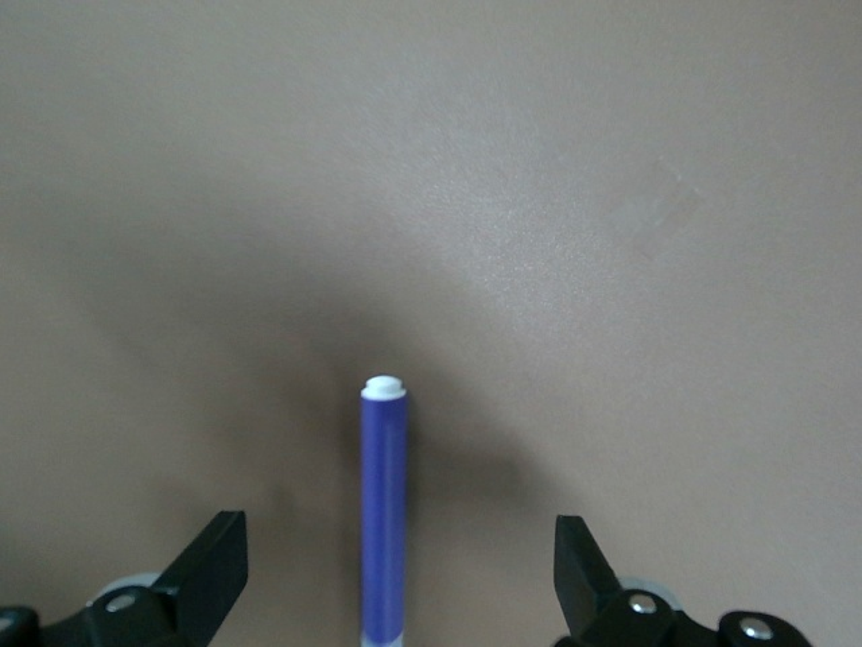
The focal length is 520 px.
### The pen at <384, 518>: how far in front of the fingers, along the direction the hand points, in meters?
Approx. 0.008 meters.

